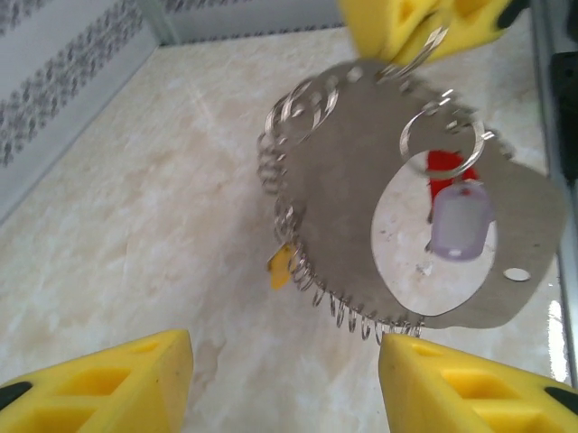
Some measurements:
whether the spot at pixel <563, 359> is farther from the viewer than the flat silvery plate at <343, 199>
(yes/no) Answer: Yes.
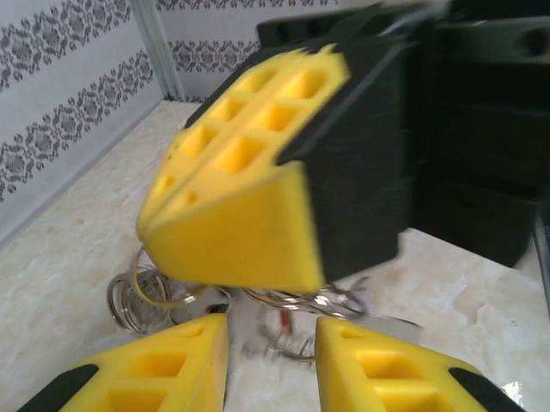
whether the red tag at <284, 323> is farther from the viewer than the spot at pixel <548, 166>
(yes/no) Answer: Yes.
